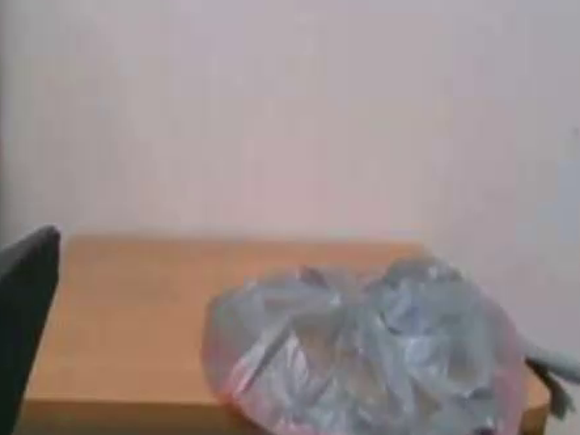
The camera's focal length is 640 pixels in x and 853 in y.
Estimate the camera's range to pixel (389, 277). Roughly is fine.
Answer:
The depth is 49 centimetres.
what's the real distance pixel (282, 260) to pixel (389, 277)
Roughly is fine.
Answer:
My estimate is 20 centimetres.
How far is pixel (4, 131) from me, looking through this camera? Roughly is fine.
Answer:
Estimated at 70 centimetres.
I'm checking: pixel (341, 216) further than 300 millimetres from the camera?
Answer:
Yes
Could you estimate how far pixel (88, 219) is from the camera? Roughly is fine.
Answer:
Depth: 72 centimetres.
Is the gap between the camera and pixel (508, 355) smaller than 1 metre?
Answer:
Yes
